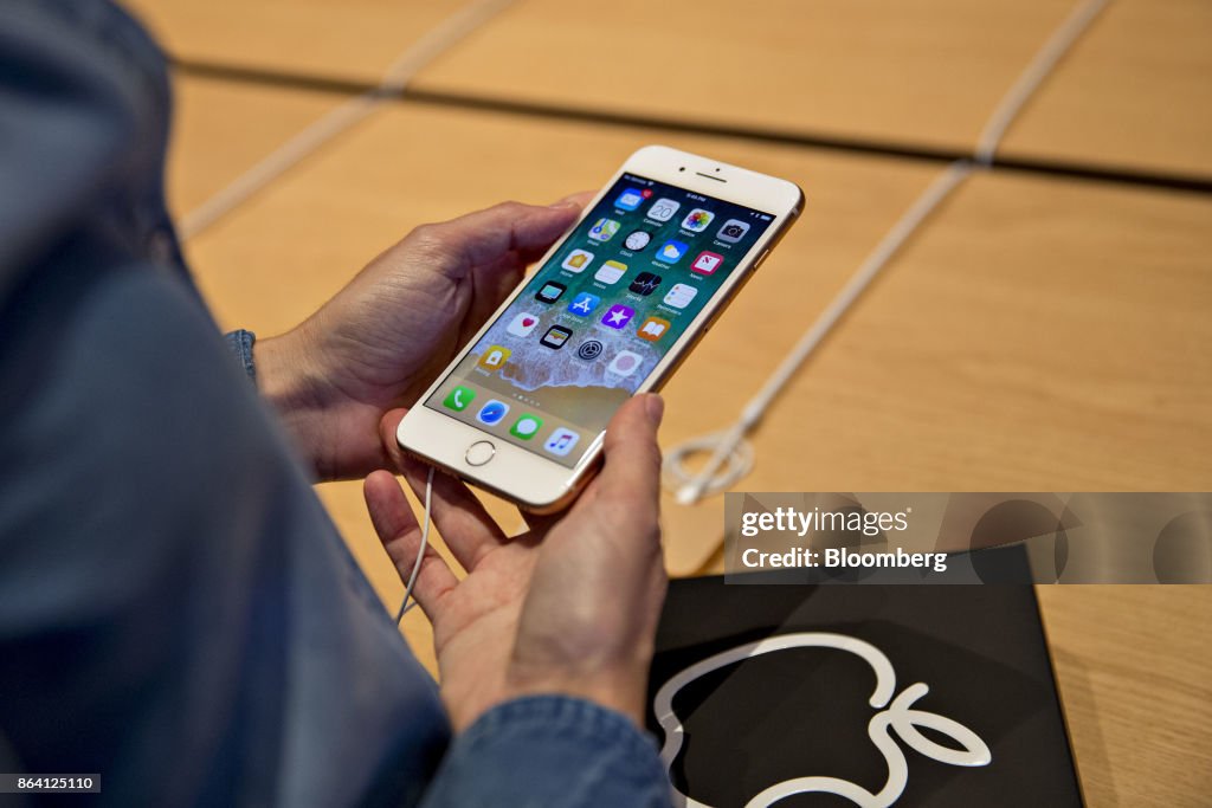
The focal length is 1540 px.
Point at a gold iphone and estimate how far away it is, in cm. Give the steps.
Position in the image: (597, 323)
Endpoints: (455, 472), (749, 170)
Span in pixels = sqrt((749 - 455)^2 + (472 - 170)^2) = 421 px
Physical span ≈ 16.0 cm
Distance = focal length * physical span / span in pixels = 1540 * 16.0 / 421 = 58.5 cm
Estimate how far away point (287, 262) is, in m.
0.798
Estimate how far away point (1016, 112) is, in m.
0.804
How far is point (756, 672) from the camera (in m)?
0.560
